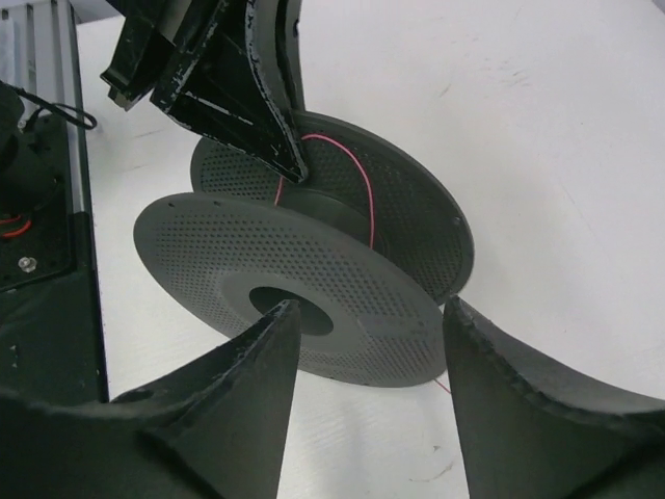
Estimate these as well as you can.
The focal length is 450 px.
The black two-flanged spool at 238,254 lies to the gripper's left.
The fingertips would draw even with the black two-flanged spool at 238,254 after a forward move of 55mm.
